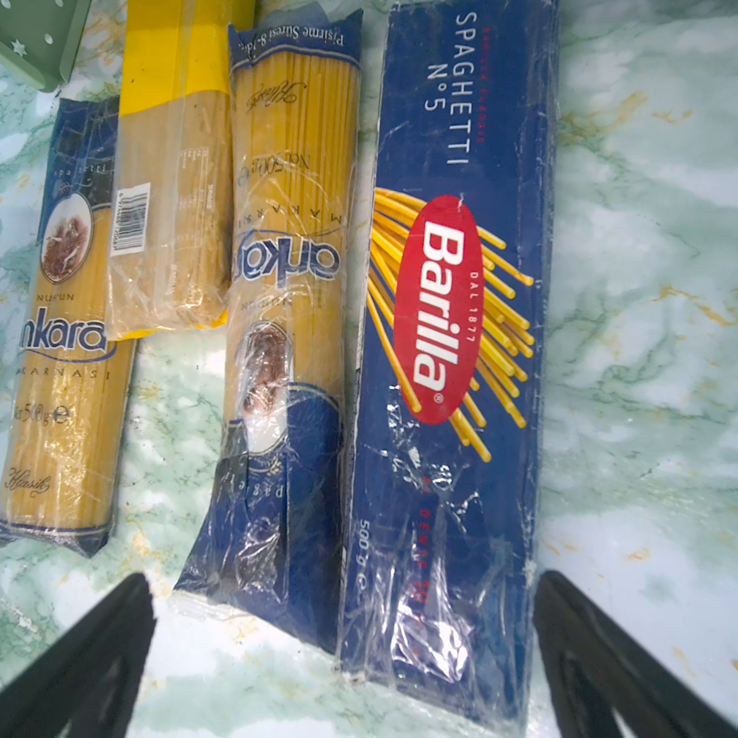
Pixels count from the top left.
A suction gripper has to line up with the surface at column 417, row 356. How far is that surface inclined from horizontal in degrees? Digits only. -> 1
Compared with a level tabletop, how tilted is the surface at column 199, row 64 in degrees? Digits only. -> 10
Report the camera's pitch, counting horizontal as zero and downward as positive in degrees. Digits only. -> 71
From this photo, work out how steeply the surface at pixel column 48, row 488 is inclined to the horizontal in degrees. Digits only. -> 14
